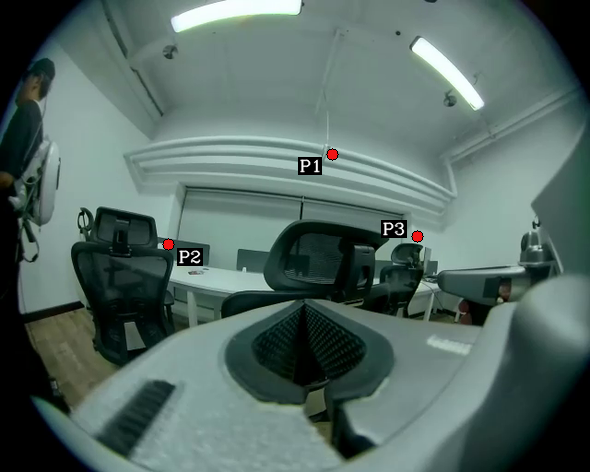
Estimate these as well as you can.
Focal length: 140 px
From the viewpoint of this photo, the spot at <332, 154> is 4 feet away.
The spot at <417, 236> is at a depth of 6 feet.
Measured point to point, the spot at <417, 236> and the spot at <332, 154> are 6 feet apart.
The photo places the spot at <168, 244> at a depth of 4 feet.
